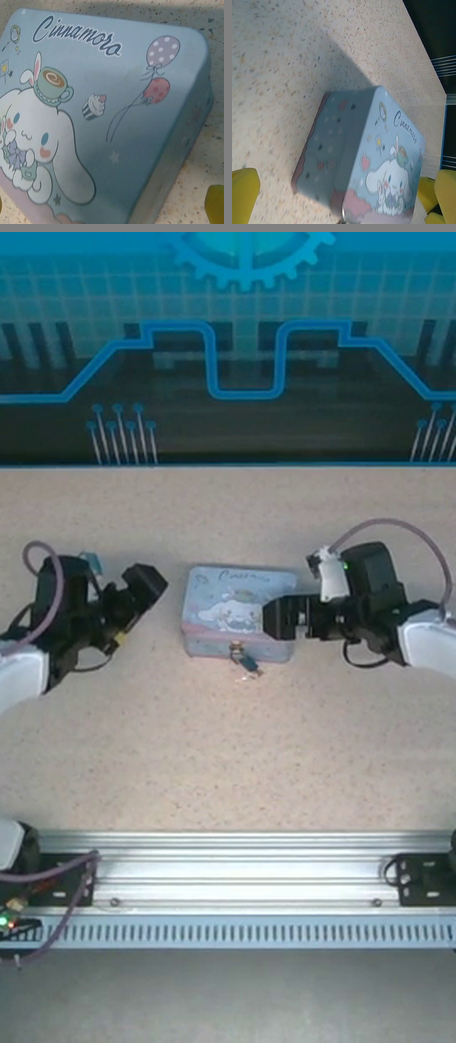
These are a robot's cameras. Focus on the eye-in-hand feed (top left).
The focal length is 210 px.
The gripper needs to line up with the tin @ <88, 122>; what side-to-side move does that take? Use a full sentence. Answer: The off-center distance of the tin @ <88, 122> from the gripper centerline is 0.008 m left.
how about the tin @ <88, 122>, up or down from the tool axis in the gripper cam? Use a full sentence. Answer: In the gripper's camera frame, the direction toward the tin @ <88, 122> is up.
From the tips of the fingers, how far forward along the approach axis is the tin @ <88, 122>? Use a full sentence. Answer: The fingertips would come level with the tin @ <88, 122> after a forward move of 0.033 m.
